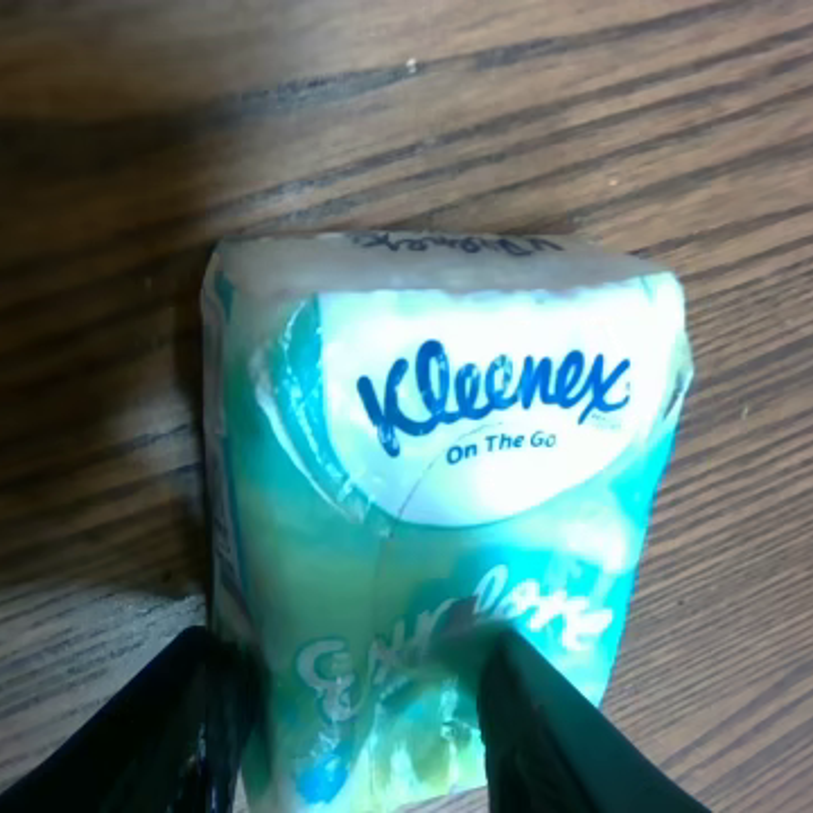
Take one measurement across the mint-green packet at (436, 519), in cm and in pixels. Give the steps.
Actual size: about 5.4 cm
Edges: (213, 526), (648, 514)
Size in pixels = sqrt((648 - 213)^2 + (526 - 514)^2) = 435 px
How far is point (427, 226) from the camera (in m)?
0.09
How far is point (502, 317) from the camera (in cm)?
7.5
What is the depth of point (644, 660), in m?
0.15
